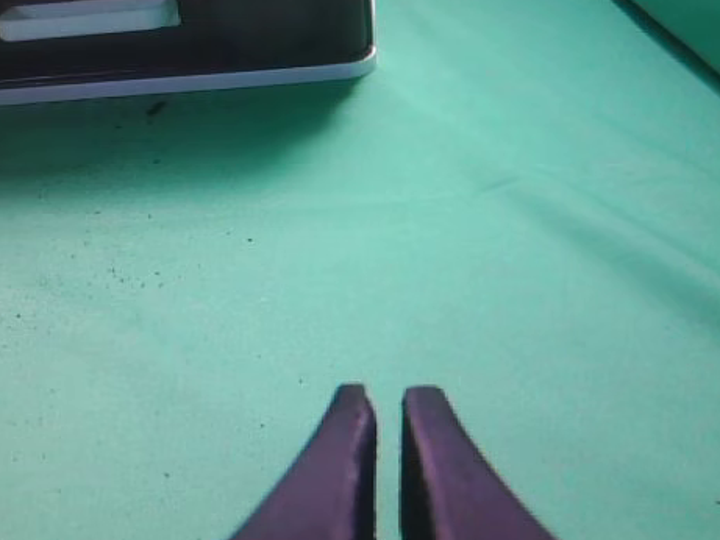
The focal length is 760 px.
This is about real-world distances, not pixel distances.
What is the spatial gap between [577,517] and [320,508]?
204mm

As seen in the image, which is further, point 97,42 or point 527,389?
point 97,42

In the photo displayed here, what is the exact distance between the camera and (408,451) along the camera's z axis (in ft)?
0.334

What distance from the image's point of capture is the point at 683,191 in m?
0.390

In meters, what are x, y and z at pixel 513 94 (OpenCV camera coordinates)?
(0.098, -0.113, 0.482)

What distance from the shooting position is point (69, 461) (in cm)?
30.0

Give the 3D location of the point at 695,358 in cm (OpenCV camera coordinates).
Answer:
(13.5, 3.5, 30.8)

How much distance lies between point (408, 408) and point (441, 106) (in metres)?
0.394

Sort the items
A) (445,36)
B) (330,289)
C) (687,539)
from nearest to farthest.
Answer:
(687,539)
(330,289)
(445,36)

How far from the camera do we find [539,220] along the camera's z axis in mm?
383

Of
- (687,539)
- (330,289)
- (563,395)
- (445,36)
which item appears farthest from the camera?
(445,36)

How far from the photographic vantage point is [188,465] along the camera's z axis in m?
0.293

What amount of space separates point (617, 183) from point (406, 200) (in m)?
0.113

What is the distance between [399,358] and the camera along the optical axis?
322mm

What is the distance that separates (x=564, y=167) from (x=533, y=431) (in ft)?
0.587

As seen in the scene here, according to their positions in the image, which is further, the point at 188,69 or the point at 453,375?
the point at 188,69

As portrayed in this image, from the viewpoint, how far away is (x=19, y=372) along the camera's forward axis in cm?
33.7

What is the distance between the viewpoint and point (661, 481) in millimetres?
269

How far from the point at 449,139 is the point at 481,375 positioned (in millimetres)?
181

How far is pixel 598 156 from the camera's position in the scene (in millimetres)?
422

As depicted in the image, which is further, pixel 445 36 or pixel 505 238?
pixel 445 36

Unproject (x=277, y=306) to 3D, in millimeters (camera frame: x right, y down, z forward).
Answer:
(-38, 17, 353)

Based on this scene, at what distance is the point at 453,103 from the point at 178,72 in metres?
0.183
